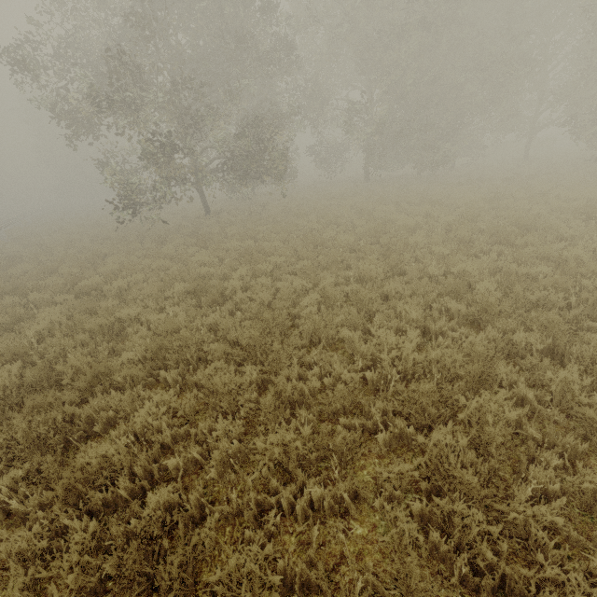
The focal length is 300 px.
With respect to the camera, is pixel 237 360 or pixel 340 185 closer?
pixel 237 360

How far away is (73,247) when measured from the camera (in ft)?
55.5

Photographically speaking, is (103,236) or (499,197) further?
(103,236)

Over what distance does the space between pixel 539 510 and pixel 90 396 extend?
19.1ft

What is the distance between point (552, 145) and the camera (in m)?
30.6

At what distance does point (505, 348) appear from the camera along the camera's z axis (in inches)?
191

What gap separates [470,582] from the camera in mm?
2445

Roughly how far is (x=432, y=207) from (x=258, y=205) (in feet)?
38.4

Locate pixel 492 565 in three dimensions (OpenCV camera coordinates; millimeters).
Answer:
(1584, 2177, 2432)

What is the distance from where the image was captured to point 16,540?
121 inches

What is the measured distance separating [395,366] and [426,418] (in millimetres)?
1574

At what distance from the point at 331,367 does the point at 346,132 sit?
62.5 feet

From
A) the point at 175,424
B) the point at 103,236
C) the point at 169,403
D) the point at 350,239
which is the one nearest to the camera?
the point at 175,424

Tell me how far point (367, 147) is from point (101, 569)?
25599mm

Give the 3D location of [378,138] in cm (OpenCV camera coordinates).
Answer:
(595, -1194, 2228)

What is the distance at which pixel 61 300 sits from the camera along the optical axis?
9.06 metres

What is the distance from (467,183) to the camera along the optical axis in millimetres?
18375

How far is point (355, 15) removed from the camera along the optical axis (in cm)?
1736

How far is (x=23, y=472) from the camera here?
3.71 m

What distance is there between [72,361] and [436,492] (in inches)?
237

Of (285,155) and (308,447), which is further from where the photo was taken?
(285,155)

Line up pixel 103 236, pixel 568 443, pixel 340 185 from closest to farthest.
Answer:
pixel 568 443, pixel 103 236, pixel 340 185

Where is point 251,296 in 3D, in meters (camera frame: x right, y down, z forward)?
(-1.19, -0.06, 7.55)
